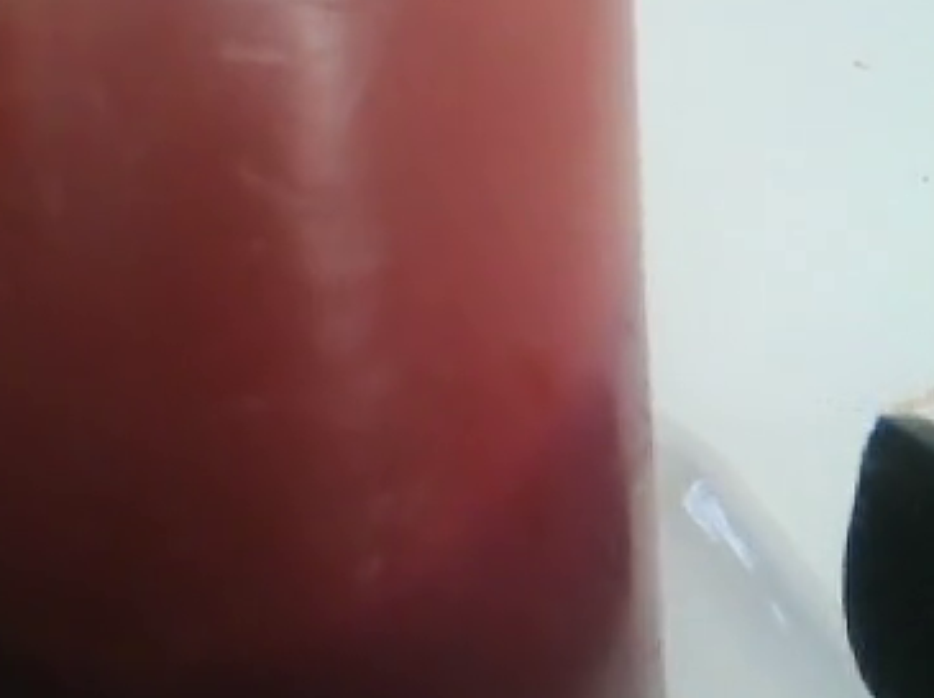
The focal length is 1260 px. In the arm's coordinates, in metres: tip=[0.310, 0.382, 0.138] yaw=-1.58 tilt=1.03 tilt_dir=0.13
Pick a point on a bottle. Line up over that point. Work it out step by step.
Bottle: at (257, 295)
Where the gripper would land: (370, 574)
Offset right in the picture ≈ 0.000 m
Offset up in the picture ≈ 0.002 m
Picture right, in the arm's axes = (cos(yaw), sin(yaw)) = (cos(-1.58), sin(-1.58)) = (-0.009, -1.000)
Picture up, in the arm's axes = (-sin(yaw), cos(yaw)) = (1.000, -0.009)
Move = offset right × picture right + offset up × picture up = 0.000 × (-0.009, -1.000) + 0.002 × (1.000, -0.009) = (0.002, 0.000) m
Goal = tip + move = (0.310, 0.382) + (0.002, 0.000) = (0.312, 0.382) m
Distance to move = √(0.002² + 0.000²) = 0.002 m
Already lined up (within 0.02 m)? 0.002 < 0.02, so yes
